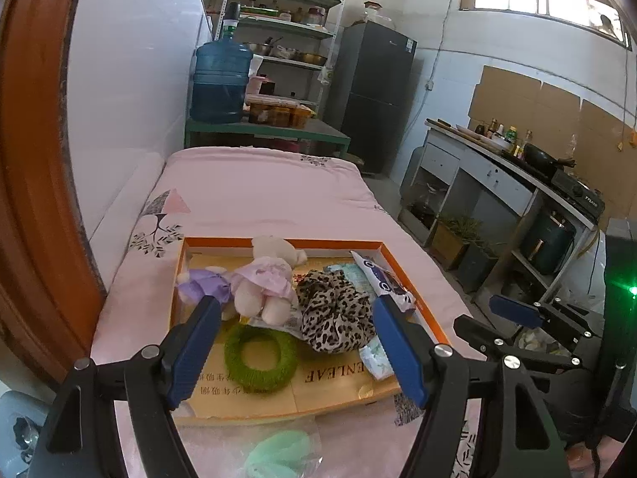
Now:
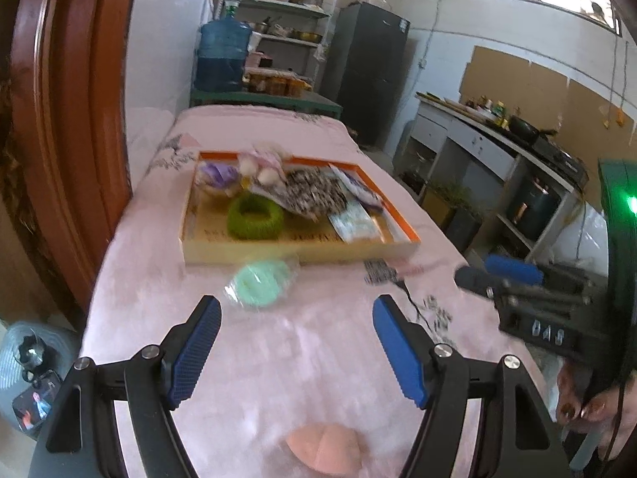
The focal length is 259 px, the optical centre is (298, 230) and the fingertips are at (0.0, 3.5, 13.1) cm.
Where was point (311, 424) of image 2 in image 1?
out of view
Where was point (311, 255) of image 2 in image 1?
[332, 409]
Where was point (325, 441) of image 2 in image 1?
out of view
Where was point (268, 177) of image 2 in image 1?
[276, 315]
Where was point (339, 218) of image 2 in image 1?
[367, 347]
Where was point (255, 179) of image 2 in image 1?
[259, 318]
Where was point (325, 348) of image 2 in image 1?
out of view
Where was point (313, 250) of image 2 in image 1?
[337, 408]
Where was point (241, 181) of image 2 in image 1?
[239, 315]
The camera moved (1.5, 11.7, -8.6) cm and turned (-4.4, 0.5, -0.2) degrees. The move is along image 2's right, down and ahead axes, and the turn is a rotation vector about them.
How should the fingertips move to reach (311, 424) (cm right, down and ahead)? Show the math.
Same point in image 1: out of view, so can't triangulate
Depth ≈ 14.8 cm
Right of the camera ≈ 0.9 cm
Down from the camera ≈ 14.0 cm
Offset = (right, down, depth) - fingertips = (0.9, 14.0, 14.8) - (0.0, 3.5, 13.1) = (0.9, 10.5, 1.7) cm
Between the fingers? no
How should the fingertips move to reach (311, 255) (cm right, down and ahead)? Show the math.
Same point in image 1: (332, 409)
Lens distortion: too large to triangulate
Depth ≈ 28.4 cm
Right of the camera = (x - centre x) × depth / focal length = (311 - 298) × 28.4 / 259 = 1.4 cm
Down from the camera = (y - centre y) × depth / focal length = (255 - 230) × 28.4 / 259 = 2.7 cm
Offset = (right, down, depth) - fingertips = (1.4, 2.7, 28.4) - (0.0, 3.5, 13.1) = (1.4, -0.8, 15.3) cm
Between the fingers? no
